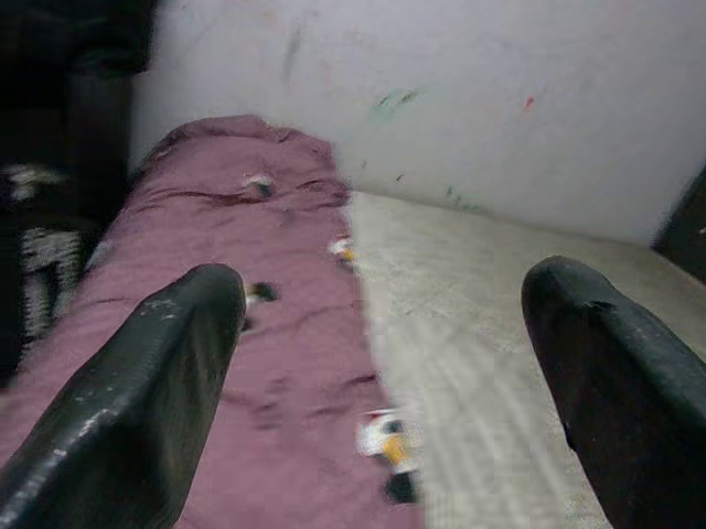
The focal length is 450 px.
(1) Where along the depth axis is the spot at <319, 418>, counting from the camera?
Solution: ~55.2 cm.
(2) which is nearer, the spot at <400, 423> or the spot at <169, 222>
Solution: The spot at <400, 423>.
(3) Give me the depth of the spot at <239, 196>.
Solution: ~99.5 cm.
(4) how far apart the spot at <400, 423> and the spot at <426, 468>
Solution: ~7.0 cm.
(5) Relative to the spot at <426, 468>, how far back does the spot at <143, 183> sit?
Solution: ~42.7 cm.
(6) What distance is the spot at <292, 201> from the camera at?
Solution: ~106.1 cm.
